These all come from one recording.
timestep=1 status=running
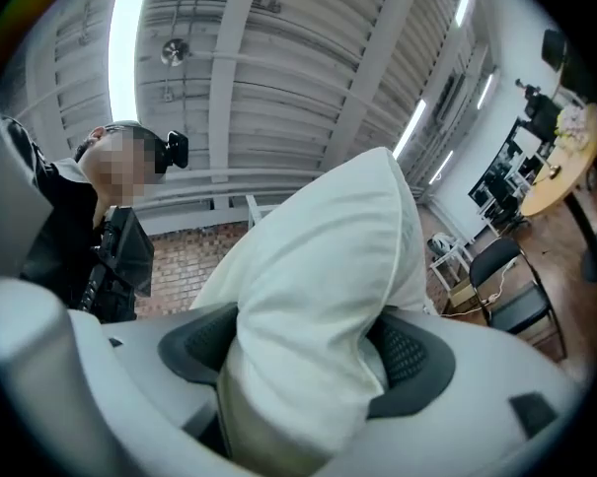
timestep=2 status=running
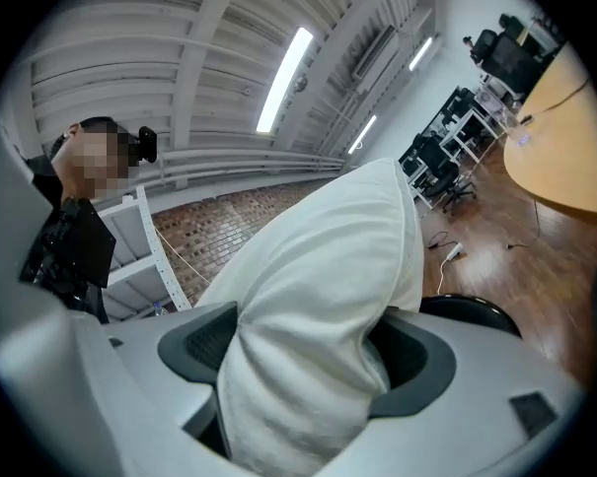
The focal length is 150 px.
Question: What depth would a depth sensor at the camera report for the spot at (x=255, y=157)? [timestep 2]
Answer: Somewhere near 7.2 feet.

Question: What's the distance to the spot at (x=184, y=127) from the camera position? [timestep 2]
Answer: Depth: 3.5 feet.

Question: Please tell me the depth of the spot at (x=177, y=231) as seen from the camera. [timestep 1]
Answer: Roughly 4.6 feet.

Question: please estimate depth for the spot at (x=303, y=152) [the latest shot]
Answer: 9.9 feet.

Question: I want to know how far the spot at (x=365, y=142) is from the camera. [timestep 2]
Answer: It's about 11.7 feet away.

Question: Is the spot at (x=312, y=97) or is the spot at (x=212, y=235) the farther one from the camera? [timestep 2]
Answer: That would be the spot at (x=312, y=97).

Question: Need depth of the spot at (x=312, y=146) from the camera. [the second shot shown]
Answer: Maybe 10.7 feet.

